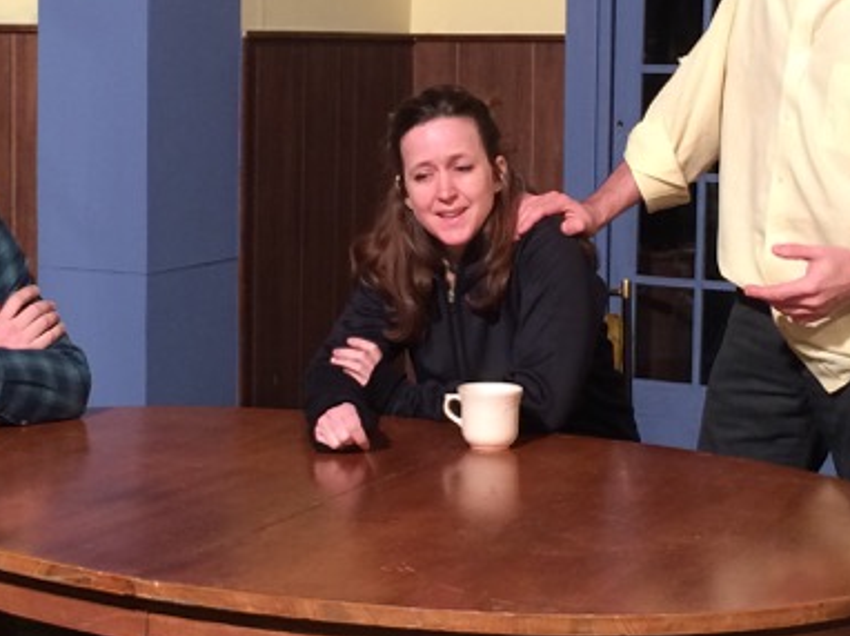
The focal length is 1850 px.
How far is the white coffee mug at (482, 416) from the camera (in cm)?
245.5
